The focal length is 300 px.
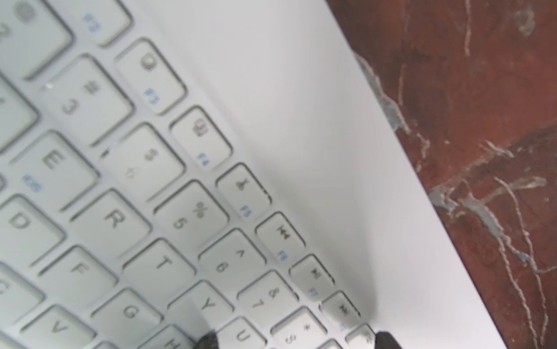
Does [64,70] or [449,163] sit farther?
[449,163]

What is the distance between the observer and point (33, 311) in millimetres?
85

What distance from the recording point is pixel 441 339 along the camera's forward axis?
0.107 meters

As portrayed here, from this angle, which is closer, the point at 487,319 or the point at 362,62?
the point at 362,62

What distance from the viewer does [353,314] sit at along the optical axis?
0.098 metres

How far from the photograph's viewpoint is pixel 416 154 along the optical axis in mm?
88

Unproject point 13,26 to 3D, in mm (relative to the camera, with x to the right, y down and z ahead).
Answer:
(-54, -28, 65)

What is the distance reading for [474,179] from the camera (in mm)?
93

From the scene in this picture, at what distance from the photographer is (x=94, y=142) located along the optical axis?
73 mm

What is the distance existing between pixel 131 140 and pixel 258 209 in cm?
3.5

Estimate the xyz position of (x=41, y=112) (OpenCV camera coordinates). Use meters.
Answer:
(-0.052, -0.013, 0.070)

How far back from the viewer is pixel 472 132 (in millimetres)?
88

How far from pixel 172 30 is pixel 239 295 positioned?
6.8 cm

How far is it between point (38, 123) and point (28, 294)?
4.4 cm

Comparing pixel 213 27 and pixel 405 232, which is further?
pixel 405 232

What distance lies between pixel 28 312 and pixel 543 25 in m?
0.158

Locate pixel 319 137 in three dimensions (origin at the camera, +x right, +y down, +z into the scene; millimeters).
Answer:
(11, -9, 79)

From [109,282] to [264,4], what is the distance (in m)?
0.078

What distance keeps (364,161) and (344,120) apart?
0.041ft

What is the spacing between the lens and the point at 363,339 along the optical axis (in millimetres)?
102

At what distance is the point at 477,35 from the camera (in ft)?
0.258
